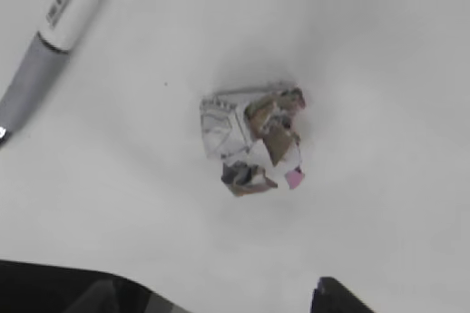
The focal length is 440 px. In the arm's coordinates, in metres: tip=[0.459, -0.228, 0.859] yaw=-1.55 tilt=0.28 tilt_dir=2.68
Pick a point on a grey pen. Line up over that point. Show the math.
Grey pen: pixel (70, 15)
Going straight down, the gripper lands at: (227, 180)
Offset right in the image ≈ -0.053 m
Offset up in the image ≈ 0.052 m
Image right, in the arm's axes = (cos(yaw), sin(yaw)) = (cos(-1.55), sin(-1.55)) = (0.021, -1.000)
Image up, in the arm's axes = (-sin(yaw), cos(yaw)) = (1.000, 0.021)
Move = offset right × image right + offset up × image up = -0.053 × (0.021, -1.000) + 0.052 × (1.000, 0.021) = (0.051, 0.054) m
Target = tip + move = (0.459, -0.228) + (0.051, 0.054) = (0.510, -0.174) m
Length of the move = √(0.051² + 0.054²) = 0.074 m
Lined up to begin with (within 0.02 m)? 0.074 ≥ 0.02, so no
